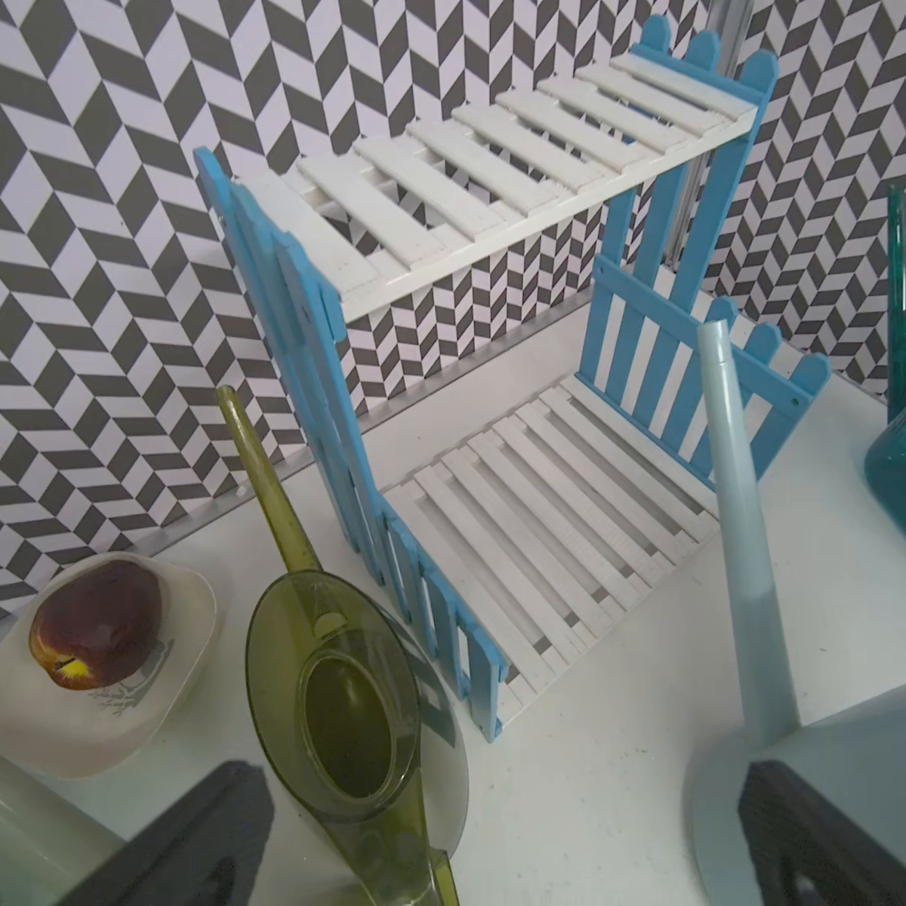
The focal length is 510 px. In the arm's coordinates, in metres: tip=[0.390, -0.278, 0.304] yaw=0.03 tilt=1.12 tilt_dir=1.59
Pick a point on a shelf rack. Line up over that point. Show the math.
Shelf rack: at (531, 503)
Where the gripper would land: (458, 848)
Error right in the picture ~ 0.070 m
Error up in the picture ~ 0.249 m
Picture right, in the arm's axes = (cos(yaw), sin(yaw)) = (cos(0.03), sin(0.03)) = (1.000, 0.030)
Picture up, in the arm's axes = (-sin(yaw), cos(yaw)) = (-0.030, 1.000)
Move = error right * picture right + error up * picture up = 0.070 * (1.000, 0.030) + 0.249 * (-0.030, 1.000) = (0.063, 0.251) m
Goal = tip + move = (0.390, -0.278) + (0.063, 0.251) = (0.453, -0.027) m
Distance to move = sqrt(0.063**2 + 0.251**2) = 0.259 m
Lined up already (within 0.02 m)? 0.259 >= 0.02, so no
